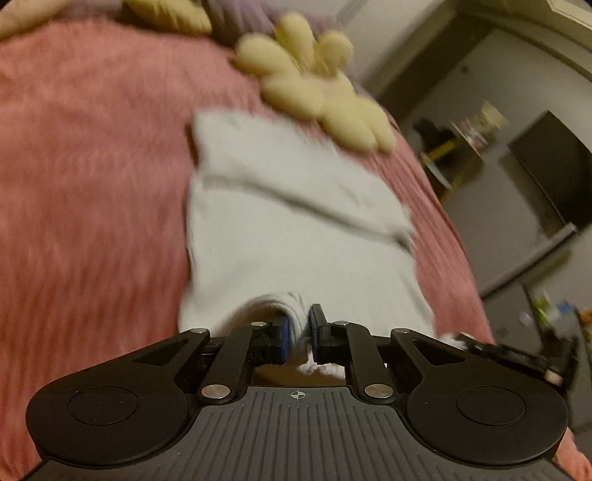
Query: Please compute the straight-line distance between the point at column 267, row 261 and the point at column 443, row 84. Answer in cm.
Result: 332.9 cm
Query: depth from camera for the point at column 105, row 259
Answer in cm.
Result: 19.9 cm
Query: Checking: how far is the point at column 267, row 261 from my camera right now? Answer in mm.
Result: 288 mm
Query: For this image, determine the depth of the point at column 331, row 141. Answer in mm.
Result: 587 mm
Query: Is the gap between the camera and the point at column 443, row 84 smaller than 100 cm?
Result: no
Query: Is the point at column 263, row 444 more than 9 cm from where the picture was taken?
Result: no
